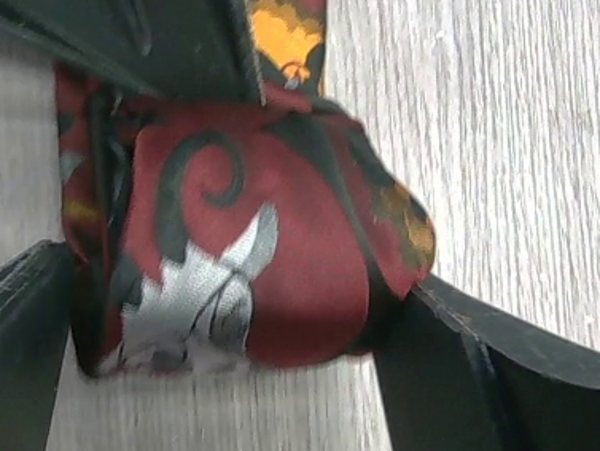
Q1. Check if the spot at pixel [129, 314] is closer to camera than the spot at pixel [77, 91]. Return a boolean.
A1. True

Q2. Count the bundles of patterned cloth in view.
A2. Just one.

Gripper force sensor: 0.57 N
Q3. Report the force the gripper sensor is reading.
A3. The gripper force sensor reads 0.57 N.

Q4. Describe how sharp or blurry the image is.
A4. Somewhat soft and slightly blurry.

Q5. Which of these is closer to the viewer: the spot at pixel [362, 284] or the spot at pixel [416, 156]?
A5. spot at pixel [362, 284]

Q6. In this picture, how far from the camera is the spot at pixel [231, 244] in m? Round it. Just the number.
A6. 0.11

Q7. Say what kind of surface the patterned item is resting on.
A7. The patterned fabric is on a light grey surface with a streaky, wood-like grain.

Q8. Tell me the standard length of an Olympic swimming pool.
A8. 50 metres.

